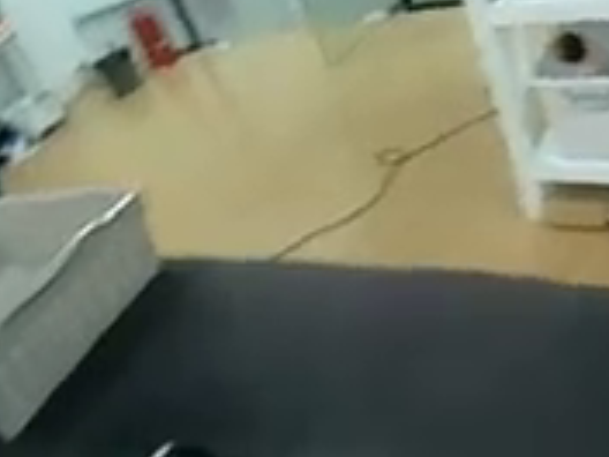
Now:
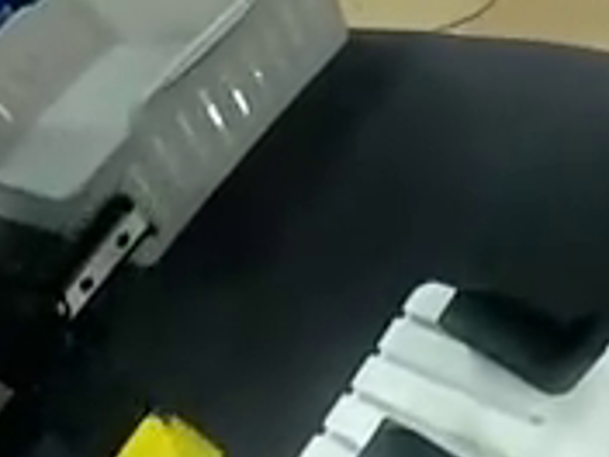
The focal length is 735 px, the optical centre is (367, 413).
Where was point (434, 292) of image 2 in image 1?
[164, 450]
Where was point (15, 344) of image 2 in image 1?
out of view
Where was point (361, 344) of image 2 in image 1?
out of view
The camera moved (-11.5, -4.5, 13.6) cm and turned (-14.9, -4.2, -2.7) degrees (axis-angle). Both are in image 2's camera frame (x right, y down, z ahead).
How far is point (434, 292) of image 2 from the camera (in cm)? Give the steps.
In image 1: (164, 450)
Lens distortion: too large to triangulate
Estimated depth ≈ 30.2 cm
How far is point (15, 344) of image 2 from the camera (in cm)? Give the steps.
In image 1: out of view, so can't triangulate
Estimated depth ≈ 16.9 cm
